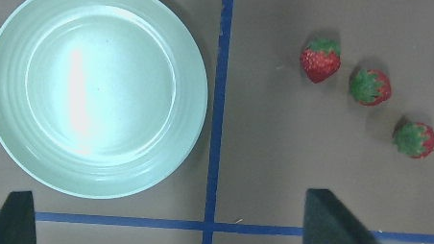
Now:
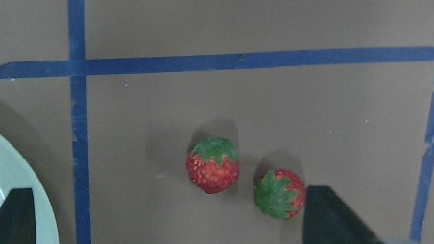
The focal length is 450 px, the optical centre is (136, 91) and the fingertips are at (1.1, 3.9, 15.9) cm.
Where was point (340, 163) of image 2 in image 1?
[420, 72]
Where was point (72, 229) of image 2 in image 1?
[211, 100]
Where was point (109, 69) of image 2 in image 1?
out of view
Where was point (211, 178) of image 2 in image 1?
[319, 64]
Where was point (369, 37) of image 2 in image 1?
out of view
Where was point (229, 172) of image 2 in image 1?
[333, 61]
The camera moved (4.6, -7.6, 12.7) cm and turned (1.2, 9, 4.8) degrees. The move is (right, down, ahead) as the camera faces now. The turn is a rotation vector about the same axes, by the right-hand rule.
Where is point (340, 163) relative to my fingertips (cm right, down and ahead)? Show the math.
In image 1: (420, 72)
Lens distortion: small
Without the rotation = (420, 72) rotated by (-1.2, -9, -4.8) degrees = (327, 64)
Disparity in y = 64 − 163 = -99 px
Pixels from centre = 64 − 91 = -27 px
Depth = (focal length × move down − pixels from centre × move ahead) / disparity = (450 × (-7.6) − (-27) × 12.7) / (-99) = (-3420 − (-342.9)) / (-99) = -3077.1 / (-99) = 31.1 cm
Right of the camera = (x − centre x) × depth / focal length = (340 − 136) × 31.1 / 450 = 14.1 cm
Down from the camera = (y − centre y) × depth / focal length = (163 − 91) × 31.1 / 450 = 5.0 cm
Offset = (right, down, depth) − fingertips = (14.1, 5.0, 31.1) − (1.1, 3.9, 15.9) = (13.0, 1.1, 15.2) cm
Would the fingertips close on that exact spot? no
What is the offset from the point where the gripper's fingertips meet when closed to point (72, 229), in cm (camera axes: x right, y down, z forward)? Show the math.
In image 1: (211, 100)
Lens distortion: small
Without the rotation = (211, 100) rotated by (-1.2, -9, -4.8) degrees = (141, 106)
Disparity in y = 106 − 229 = -123 px
Pixels from centre = 106 − 91 = 15 px
Depth = (focal length × move down − pixels from centre × move ahead) / disparity = (450 × (-7.6) − 15 × 12.7) / (-123) = (-3420 − 190.5) / (-123) = -3610.5 / (-123) = 29.4 cm
Right of the camera = (x − centre x) × depth / focal length = (72 − 136) × 29.4 / 450 = -4.2 cm
Down from the camera = (y − centre y) × depth / focal length = (229 − 91) × 29.4 / 450 = 9.0 cm
Offset = (right, down, depth) − fingertips = (-4.2, 9.0, 29.4) − (1.1, 3.9, 15.9) = (-5.3, 5.1, 13.5) cm
Would the fingertips close on that exact spot? no
